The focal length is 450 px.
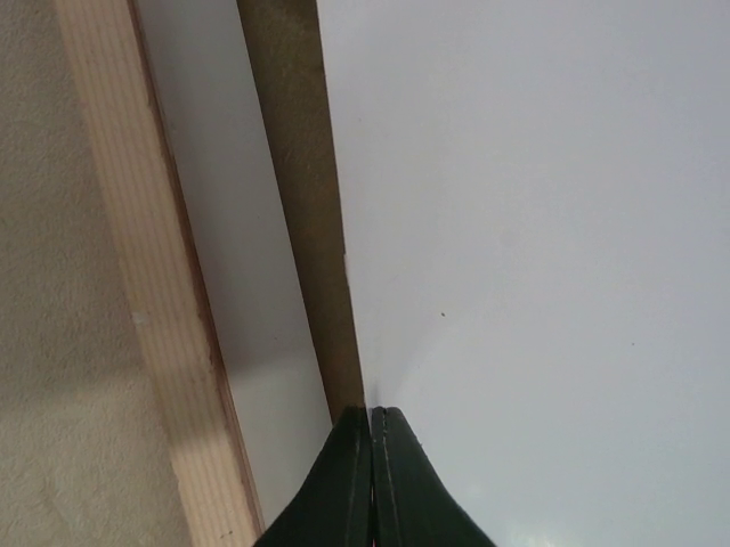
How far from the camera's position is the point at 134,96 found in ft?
0.354

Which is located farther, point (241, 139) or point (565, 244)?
point (565, 244)

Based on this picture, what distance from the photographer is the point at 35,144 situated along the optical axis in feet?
0.375

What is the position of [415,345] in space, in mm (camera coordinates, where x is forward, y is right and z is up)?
(142, 16, -22)

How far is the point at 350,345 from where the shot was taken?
0.448ft

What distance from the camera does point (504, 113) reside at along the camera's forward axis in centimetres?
14.8

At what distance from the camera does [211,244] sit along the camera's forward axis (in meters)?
0.126

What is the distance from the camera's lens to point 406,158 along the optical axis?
0.460ft

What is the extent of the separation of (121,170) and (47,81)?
0.116 feet

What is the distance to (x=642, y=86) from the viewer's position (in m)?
0.161

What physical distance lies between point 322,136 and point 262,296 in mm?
51

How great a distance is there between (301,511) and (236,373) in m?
0.078

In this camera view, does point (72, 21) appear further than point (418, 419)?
No

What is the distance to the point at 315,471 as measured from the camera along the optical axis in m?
0.065

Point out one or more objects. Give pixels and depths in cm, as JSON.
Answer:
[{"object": "white sheet", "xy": [536, 228], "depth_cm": 15.1}]

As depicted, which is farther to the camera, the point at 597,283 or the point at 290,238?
the point at 597,283

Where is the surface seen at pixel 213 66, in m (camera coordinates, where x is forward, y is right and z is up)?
(0.126, -0.043, 0.059)

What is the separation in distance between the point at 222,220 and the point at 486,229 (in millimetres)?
83
